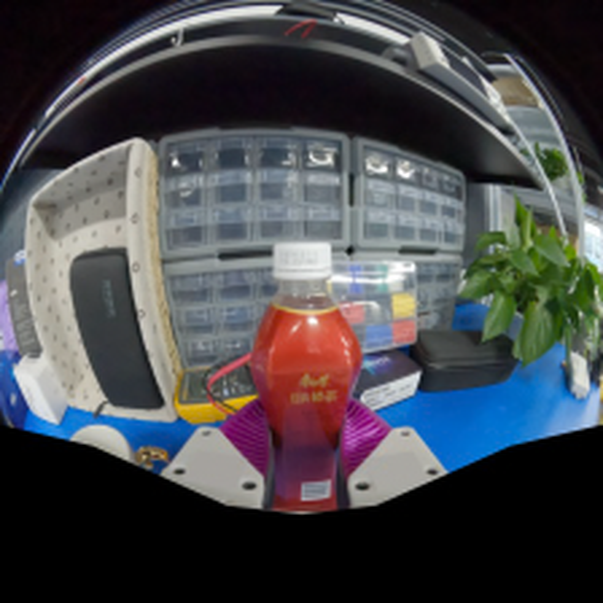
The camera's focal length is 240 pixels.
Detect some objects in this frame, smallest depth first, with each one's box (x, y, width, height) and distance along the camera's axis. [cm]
yellow multimeter: [175, 366, 83, 59], 27.0 cm
grey drawer organizer: [159, 129, 191, 132], 27.6 cm
black zipper case: [409, 331, 108, 62], 28.1 cm
small black box: [353, 350, 67, 59], 28.3 cm
clear plastic component box: [331, 261, 86, 92], 32.4 cm
grey drawer organizer: [353, 137, 113, 116], 33.8 cm
grey drawer organizer: [353, 253, 110, 78], 40.0 cm

